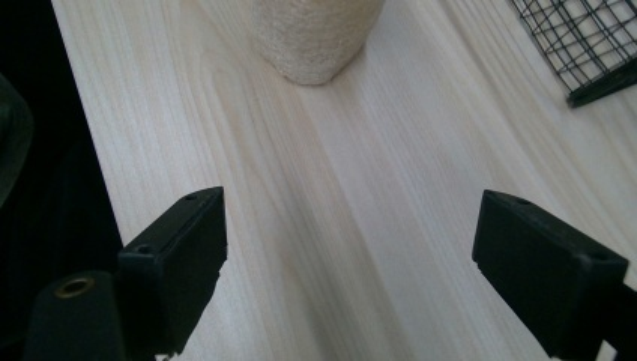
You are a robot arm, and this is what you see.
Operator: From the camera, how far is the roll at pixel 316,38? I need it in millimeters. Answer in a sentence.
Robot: The z-distance from the camera to the roll at pixel 316,38 is 143 mm.
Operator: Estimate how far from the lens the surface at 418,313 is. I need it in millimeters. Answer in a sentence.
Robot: Looking through the camera, the surface at 418,313 is about 152 mm away.
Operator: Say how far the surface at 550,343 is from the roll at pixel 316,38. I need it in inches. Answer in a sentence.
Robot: A straight line from the surface at 550,343 to the roll at pixel 316,38 would be 5.2 in long.
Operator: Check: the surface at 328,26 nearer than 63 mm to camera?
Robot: Nope
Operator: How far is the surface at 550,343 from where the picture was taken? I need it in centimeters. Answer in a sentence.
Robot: In camera coordinates, the surface at 550,343 has a depth of 6.8 cm.
